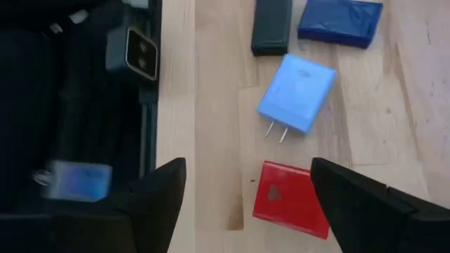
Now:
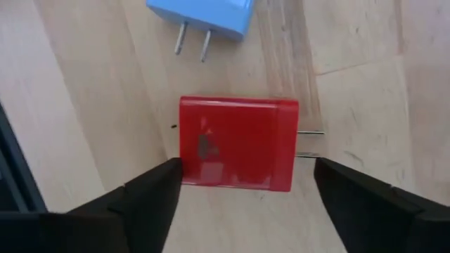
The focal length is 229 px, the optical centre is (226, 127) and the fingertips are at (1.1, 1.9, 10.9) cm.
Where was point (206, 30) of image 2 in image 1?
[285, 127]
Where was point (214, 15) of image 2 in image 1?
[292, 120]
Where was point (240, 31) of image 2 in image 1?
[305, 131]
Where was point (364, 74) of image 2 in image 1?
[391, 170]
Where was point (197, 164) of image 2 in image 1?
[266, 203]
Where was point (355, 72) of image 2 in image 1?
[383, 167]
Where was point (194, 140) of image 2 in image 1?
[267, 188]
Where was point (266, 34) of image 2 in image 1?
[321, 135]
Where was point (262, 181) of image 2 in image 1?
[307, 226]
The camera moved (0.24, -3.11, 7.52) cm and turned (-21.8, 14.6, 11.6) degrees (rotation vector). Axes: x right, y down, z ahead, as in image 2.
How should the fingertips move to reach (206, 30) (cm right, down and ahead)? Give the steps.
Same point in image 1: (285, 127)
Lens distortion: small
Without the rotation = (285, 127) rotated by (21.8, -14.6, -11.6) degrees = (217, 30)
Disparity in x = 217 − 206 = 11 px
Pixels from centre = 217 − 226 = -9 px
Depth = (focal length × move right − pixels from centre × move ahead) ÷ disparity = (229 × 0.24 − (-9) × 7.52) ÷ 11 = (54.96 − (-67.68)) ÷ 11 = 122.64 ÷ 11 = 11.1 cm
Right of the camera = (x − centre x) × depth ÷ focal length = (206 − 226) × 11.1 ÷ 229 = -1.0 cm
Down from the camera = (y − centre y) × depth ÷ focal length = (30 − 127) × 11.1 ÷ 229 = -4.7 cm
Offset = (right, down, depth) − fingertips = (-1.0, -4.7, 11.1) − (1.1, 1.9, 10.9) = (-2.1, -6.6, 0.2) cm
Would the fingertips close on that exact spot? no
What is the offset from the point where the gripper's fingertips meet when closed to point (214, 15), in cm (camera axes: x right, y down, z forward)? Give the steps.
Same point in image 1: (292, 120)
Lens distortion: small
Without the rotation = (292, 120) rotated by (21.8, -14.6, -11.6) degrees = (223, 21)
Disparity in x = 223 − 214 = 9 px, too small to triangulate
Estimated depth ≈ 9.2 cm
Right of the camera = (x − centre x) × depth ÷ focal length = (214 − 226) × 9.2 ÷ 229 = -0.5 cm
Down from the camera = (y − centre y) × depth ÷ focal length = (15 − 127) × 9.2 ÷ 229 = -4.5 cm
Offset = (right, down, depth) − fingertips = (-0.5, -4.5, 9.2) − (1.1, 1.9, 10.9) = (-1.6, -6.4, -1.7) cm
Would the fingertips close on that exact spot? no
